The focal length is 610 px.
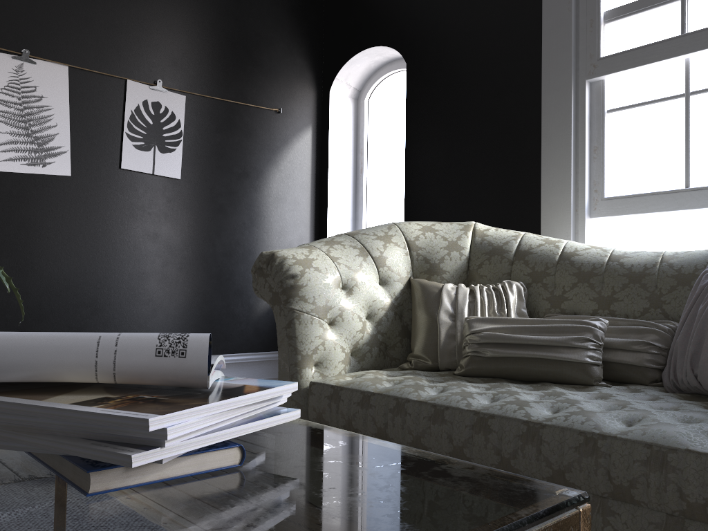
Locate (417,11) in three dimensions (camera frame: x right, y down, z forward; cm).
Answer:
(44, -184, 424)

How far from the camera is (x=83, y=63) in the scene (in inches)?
146

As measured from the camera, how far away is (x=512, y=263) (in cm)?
280

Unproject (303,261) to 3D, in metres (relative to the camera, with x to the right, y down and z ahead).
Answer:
(-0.21, -0.07, 2.55)

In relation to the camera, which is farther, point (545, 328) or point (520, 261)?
point (520, 261)

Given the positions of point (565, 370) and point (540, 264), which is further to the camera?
point (540, 264)

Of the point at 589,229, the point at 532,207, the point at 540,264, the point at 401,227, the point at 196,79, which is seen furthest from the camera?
the point at 196,79

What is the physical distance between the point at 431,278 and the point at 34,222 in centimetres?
230

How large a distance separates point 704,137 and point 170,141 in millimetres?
3100

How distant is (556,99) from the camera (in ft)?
10.8

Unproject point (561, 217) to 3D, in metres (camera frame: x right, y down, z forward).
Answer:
(1.10, -0.32, 3.25)

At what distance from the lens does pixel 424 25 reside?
4192 millimetres

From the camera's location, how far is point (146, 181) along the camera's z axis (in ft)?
13.0

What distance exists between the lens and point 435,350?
250 centimetres

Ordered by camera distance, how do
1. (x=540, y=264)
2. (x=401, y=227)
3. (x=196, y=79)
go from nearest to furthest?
(x=540, y=264)
(x=401, y=227)
(x=196, y=79)

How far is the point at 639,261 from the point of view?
2.49 m

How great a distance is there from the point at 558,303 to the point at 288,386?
6.93ft

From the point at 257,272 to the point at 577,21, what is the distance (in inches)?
86.3

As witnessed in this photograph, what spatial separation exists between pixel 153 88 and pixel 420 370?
106 inches

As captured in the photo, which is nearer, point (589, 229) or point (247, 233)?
point (589, 229)

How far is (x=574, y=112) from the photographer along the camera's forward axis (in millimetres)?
3245

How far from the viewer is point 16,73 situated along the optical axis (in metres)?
3.45

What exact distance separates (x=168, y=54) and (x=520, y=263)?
276 cm
